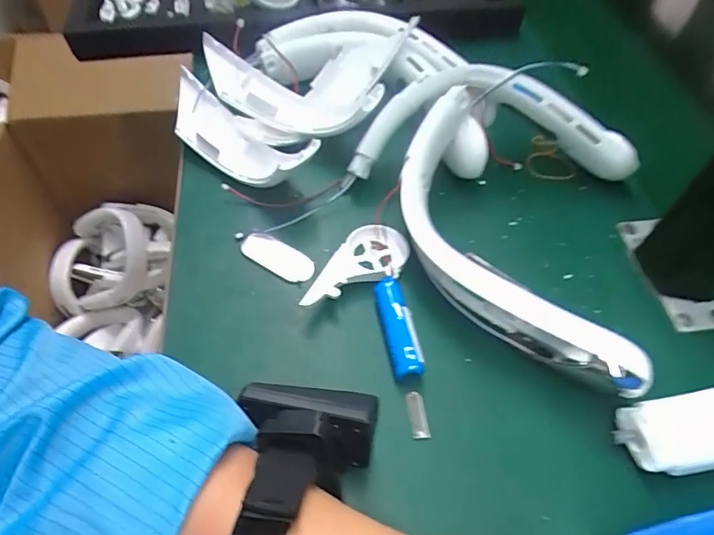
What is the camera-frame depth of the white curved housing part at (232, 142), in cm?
42.6
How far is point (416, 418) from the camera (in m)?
0.291
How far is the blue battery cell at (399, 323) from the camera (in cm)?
32.1
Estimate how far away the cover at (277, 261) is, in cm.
36.5
